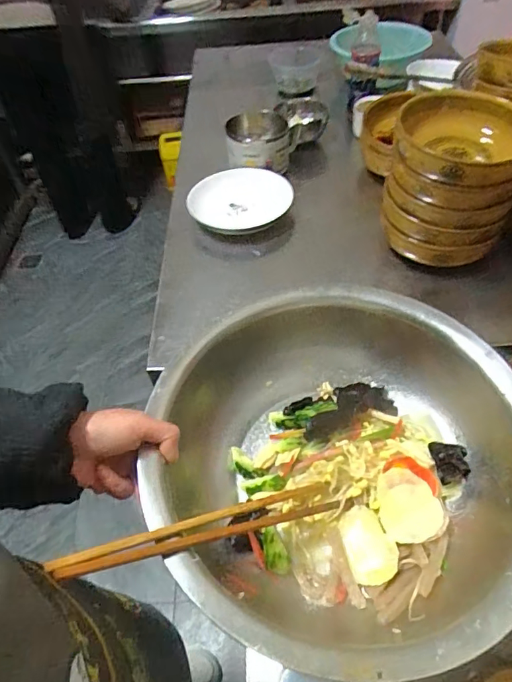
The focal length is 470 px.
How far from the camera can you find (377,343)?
527 millimetres

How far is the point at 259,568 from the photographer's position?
42.5cm

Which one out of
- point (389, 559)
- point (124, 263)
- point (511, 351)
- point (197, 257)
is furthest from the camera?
point (124, 263)

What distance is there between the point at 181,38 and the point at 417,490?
2.170 meters

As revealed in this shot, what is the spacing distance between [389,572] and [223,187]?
2.514 ft

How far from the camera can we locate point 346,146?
3.528ft

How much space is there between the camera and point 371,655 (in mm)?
315

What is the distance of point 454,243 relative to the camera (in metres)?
0.723

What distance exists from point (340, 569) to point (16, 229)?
6.976ft

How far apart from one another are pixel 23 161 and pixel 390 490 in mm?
2356

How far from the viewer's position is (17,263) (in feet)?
6.685

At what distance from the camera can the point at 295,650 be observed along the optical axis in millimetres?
315

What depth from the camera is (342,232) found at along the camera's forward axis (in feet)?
3.039

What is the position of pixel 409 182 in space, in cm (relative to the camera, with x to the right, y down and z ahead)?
(23.1, -23.9, 69.8)

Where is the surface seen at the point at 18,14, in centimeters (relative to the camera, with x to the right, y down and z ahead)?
(-76.0, -104.4, 151.1)

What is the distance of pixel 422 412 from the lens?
51.2 cm

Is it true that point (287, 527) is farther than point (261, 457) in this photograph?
No

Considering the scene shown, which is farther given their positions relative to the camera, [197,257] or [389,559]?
[197,257]

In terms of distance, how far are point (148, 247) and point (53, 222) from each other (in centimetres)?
82.2

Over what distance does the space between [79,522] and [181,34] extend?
75.52 inches

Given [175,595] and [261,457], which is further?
[175,595]

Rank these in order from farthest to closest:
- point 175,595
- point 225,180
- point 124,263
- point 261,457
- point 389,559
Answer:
1. point 124,263
2. point 175,595
3. point 225,180
4. point 261,457
5. point 389,559

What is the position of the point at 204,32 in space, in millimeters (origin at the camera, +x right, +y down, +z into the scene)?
(-217, -1318, 1995)
